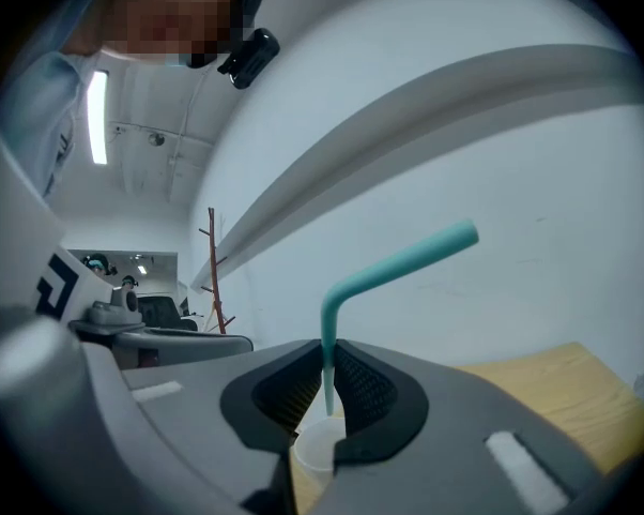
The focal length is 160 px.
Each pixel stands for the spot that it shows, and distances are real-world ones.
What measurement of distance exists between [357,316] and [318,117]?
68.3cm

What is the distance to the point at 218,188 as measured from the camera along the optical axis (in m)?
1.134

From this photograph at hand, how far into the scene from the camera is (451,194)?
1.116ft

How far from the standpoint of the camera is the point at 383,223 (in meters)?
0.468

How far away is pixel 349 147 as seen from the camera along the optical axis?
48.0 cm

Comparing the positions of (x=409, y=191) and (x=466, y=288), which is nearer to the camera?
(x=466, y=288)

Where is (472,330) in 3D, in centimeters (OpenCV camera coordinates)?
(38.1, 18.5, 29.5)

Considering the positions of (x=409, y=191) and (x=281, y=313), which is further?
(x=281, y=313)

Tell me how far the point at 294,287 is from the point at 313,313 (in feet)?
0.501

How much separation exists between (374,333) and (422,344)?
0.485 feet

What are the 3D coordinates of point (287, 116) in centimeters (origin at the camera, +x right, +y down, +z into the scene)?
(-15.5, -60.8, 56.3)

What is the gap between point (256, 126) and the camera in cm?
76.9

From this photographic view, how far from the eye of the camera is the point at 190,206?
252.3 cm

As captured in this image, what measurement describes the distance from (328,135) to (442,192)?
0.365 meters

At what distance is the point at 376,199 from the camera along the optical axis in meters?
0.485

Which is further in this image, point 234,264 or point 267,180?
point 234,264

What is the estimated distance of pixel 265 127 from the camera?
0.680 metres
